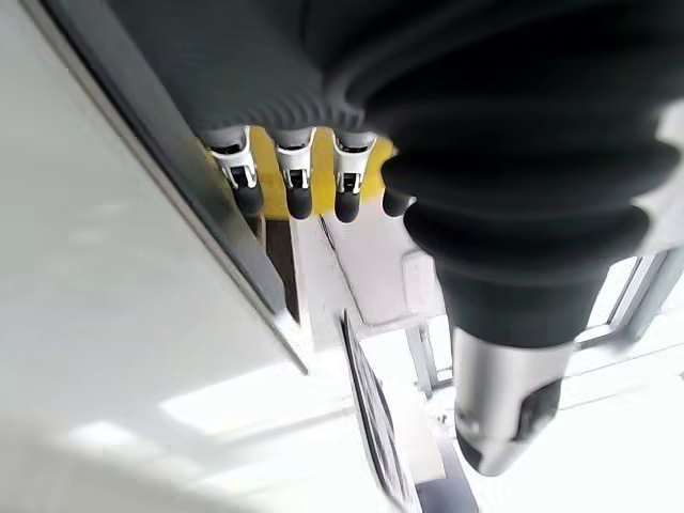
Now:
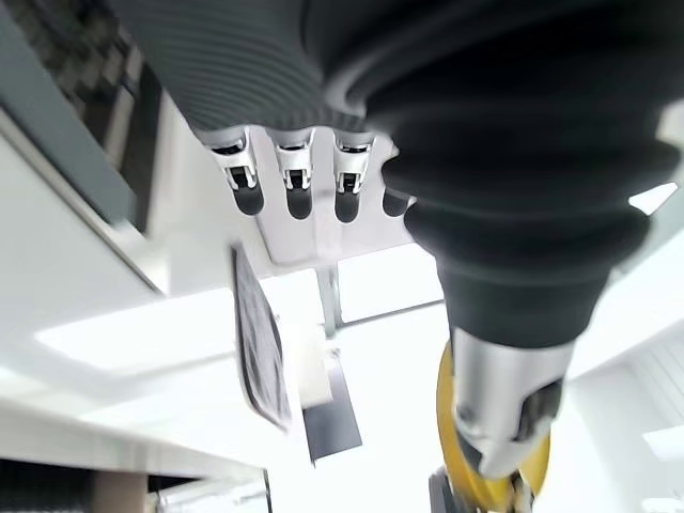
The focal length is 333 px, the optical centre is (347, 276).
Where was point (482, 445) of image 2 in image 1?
on the gripper
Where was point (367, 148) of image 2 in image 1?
on the gripper
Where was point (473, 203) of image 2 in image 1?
on the gripper
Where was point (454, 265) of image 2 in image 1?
on the gripper
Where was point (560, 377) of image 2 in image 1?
on the gripper
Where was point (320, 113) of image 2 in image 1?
on the gripper
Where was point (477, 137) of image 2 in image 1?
on the gripper
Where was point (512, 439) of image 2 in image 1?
on the gripper
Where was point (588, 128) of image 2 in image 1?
on the gripper
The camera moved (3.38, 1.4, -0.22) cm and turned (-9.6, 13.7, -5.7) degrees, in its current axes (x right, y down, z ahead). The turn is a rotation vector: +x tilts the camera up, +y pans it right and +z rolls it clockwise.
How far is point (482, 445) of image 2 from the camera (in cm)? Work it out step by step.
In image 1: it moves with the camera, so can't triangulate
Depth ≈ 9.1 cm
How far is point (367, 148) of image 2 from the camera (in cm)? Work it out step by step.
In image 1: it moves with the camera, so can't triangulate
Depth ≈ 15.0 cm
